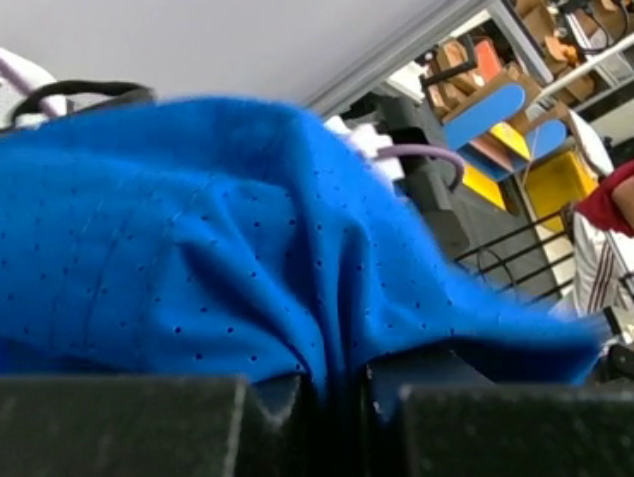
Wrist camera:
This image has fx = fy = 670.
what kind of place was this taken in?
it's a cluttered indoor space with boxes and cables around.
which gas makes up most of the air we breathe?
nitrogen
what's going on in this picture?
a gripper is holding a piece of blue perforated fabric, with a cluttered room full of boxes and other stuff in the background.
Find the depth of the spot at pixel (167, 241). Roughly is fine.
It's 0.09 m away.
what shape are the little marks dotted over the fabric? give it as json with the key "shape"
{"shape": "round"}
